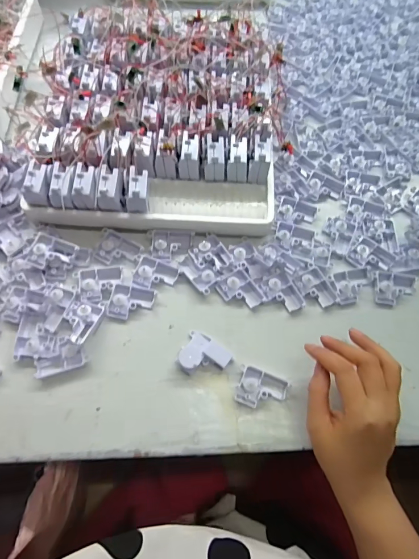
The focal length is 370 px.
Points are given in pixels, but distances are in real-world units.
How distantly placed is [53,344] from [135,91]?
1.006 ft

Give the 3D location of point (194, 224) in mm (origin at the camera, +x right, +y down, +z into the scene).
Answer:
(-17, -63, 425)

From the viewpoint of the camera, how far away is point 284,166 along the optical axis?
18.89 inches

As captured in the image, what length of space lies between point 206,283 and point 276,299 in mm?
78

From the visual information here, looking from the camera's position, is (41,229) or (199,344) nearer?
(199,344)

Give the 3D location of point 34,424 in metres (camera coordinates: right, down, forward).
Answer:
(-0.164, 0.136, 0.352)

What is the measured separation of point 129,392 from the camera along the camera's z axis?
0.36 m

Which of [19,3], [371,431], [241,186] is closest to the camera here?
[371,431]

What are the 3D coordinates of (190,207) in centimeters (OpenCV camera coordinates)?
(-2.2, -8.5, 43.6)

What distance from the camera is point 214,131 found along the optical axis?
0.43 meters

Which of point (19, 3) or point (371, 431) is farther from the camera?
point (19, 3)

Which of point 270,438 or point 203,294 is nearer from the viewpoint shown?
point 270,438

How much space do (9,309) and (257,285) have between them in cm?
26.1

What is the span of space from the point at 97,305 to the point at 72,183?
0.427 feet

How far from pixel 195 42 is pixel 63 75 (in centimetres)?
16.9

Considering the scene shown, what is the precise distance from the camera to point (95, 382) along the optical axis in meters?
0.37

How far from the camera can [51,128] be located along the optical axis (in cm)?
42.1

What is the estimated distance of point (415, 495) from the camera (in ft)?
3.53

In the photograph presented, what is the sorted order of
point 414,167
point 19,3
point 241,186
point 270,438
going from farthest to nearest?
point 19,3 → point 414,167 → point 241,186 → point 270,438

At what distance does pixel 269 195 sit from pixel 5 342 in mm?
325

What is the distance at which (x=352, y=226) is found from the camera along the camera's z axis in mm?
441

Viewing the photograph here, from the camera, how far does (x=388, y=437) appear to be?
0.31 meters

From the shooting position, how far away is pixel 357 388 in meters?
0.31
